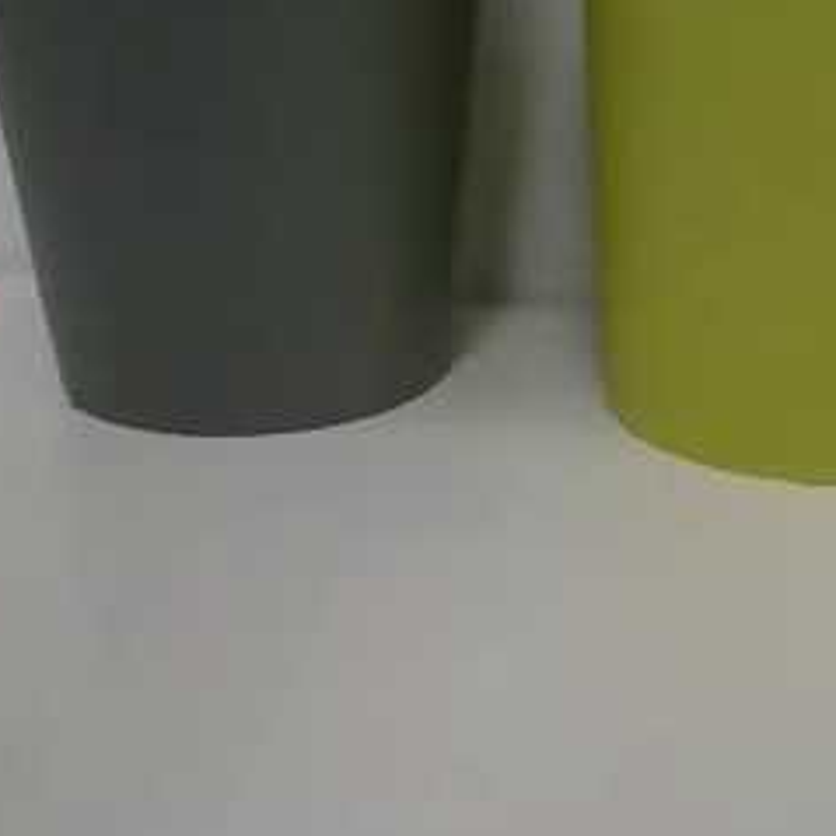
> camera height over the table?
The camera is at 18.5 centimeters.
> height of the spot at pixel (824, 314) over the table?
Its height is 5.8 centimeters.
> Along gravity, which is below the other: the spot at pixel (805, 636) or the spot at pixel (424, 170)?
The spot at pixel (805, 636) is lower.
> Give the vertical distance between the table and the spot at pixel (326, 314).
It's 4.2 centimeters up.
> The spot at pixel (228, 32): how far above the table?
It's 13.9 centimeters up.
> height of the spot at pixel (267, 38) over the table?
Its height is 13.7 centimeters.
